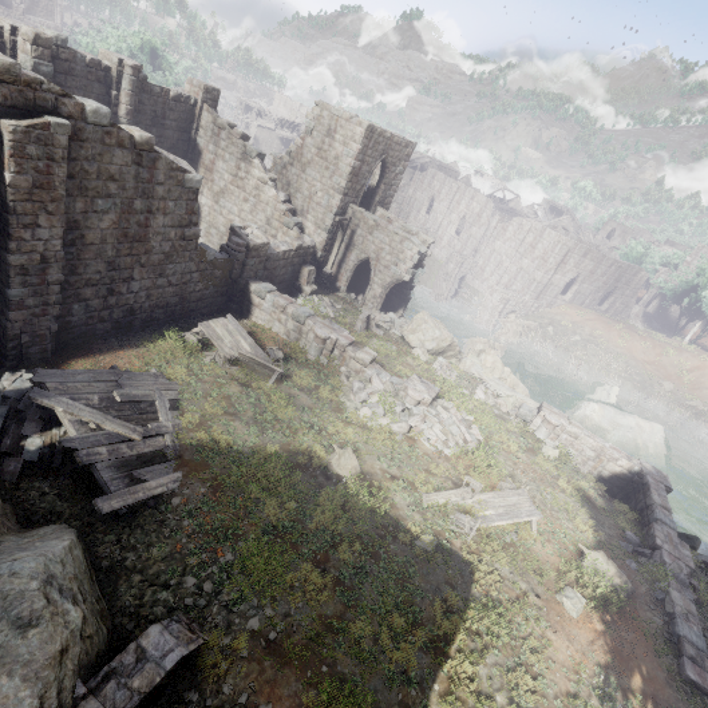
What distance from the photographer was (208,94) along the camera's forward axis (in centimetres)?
2395

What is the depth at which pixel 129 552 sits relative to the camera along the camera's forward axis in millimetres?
8607

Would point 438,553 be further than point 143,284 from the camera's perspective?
No

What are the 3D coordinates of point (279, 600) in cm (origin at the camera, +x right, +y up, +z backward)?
(-157, -514, -875)

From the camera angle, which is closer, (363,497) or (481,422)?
(363,497)

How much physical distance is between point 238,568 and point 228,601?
0.70 meters

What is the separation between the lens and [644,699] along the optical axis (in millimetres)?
9527

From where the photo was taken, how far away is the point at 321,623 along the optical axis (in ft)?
28.4

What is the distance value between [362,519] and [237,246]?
508 inches

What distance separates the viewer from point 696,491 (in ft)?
93.9

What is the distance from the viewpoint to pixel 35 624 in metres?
5.72

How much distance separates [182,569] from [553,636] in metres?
8.81

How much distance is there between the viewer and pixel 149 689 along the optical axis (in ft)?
20.1

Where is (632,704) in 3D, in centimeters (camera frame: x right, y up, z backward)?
(613, -774, -932)

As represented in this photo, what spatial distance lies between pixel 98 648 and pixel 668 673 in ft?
41.7

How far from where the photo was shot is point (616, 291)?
52085 mm

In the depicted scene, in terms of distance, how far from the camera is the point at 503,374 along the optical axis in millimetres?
27310

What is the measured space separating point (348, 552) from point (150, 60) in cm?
8919

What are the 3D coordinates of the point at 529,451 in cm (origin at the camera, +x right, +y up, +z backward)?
(725, -407, -1778)

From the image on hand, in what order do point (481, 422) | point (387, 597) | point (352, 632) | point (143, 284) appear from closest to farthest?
point (352, 632) → point (387, 597) → point (143, 284) → point (481, 422)

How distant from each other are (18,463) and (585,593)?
568 inches

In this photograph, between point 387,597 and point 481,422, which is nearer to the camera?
point 387,597

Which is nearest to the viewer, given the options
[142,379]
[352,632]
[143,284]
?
[352,632]
